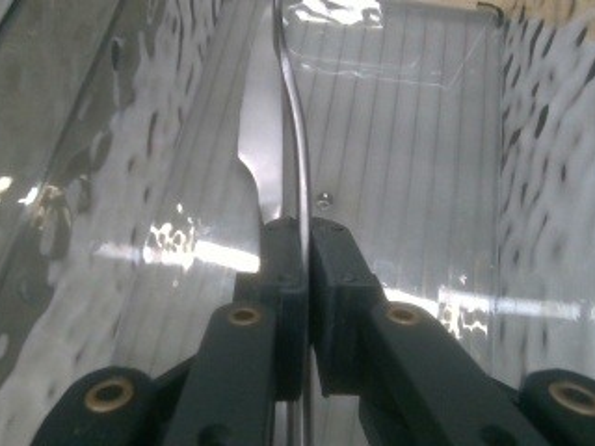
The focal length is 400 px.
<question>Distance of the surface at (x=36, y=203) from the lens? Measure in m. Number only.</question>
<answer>0.105</answer>
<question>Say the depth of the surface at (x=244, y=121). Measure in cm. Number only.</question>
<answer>19.5</answer>
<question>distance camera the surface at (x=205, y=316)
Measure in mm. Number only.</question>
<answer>167</answer>
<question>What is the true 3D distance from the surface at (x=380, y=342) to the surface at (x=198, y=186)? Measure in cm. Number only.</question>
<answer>13.9</answer>
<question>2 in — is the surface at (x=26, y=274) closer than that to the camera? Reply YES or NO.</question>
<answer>NO</answer>
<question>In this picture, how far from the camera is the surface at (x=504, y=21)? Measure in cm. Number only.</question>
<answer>21.7</answer>
